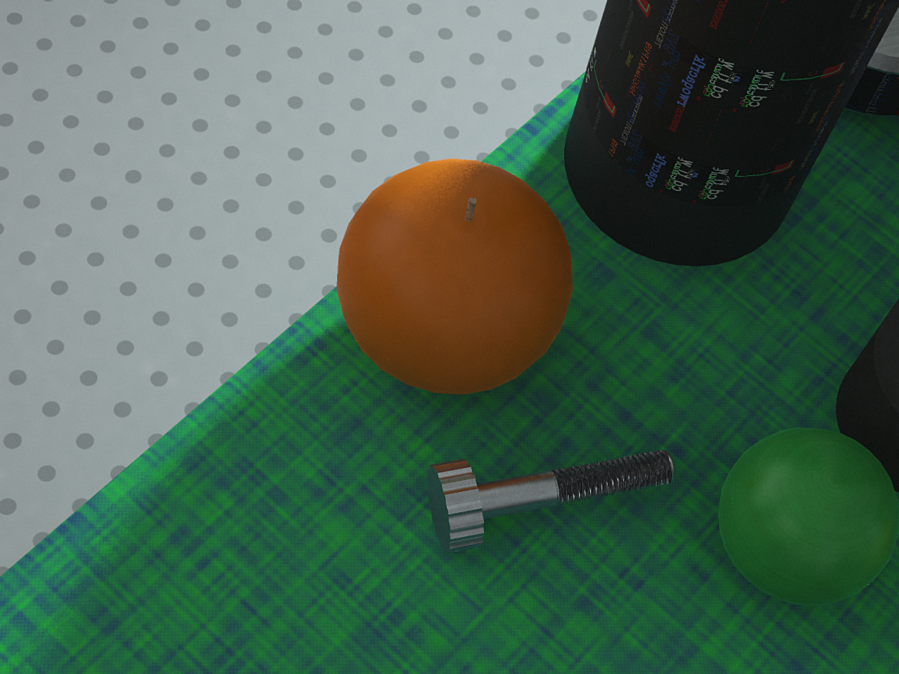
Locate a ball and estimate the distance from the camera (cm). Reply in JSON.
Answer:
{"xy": [808, 516], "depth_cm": 51.5}

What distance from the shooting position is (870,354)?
1.857 ft

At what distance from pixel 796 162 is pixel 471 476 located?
155 mm

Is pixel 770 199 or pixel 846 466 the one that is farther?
pixel 770 199

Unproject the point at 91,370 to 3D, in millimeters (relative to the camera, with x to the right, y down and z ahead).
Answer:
(-340, 32, 1611)

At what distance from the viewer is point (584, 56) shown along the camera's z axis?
1863mm

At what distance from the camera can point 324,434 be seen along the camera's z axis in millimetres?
568

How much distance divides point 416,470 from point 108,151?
4.054ft

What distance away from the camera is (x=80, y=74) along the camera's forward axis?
5.816 ft

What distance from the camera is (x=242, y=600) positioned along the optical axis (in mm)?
537

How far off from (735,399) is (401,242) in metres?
0.141

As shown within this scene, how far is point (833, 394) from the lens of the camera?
1.964 ft

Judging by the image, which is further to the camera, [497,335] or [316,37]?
[316,37]

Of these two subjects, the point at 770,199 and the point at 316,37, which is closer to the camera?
the point at 770,199

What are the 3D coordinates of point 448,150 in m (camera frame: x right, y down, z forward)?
(-0.001, -0.195, 1.781)

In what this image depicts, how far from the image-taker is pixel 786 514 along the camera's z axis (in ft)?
1.697

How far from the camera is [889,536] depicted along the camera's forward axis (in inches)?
20.65

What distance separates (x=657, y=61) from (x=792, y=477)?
137mm
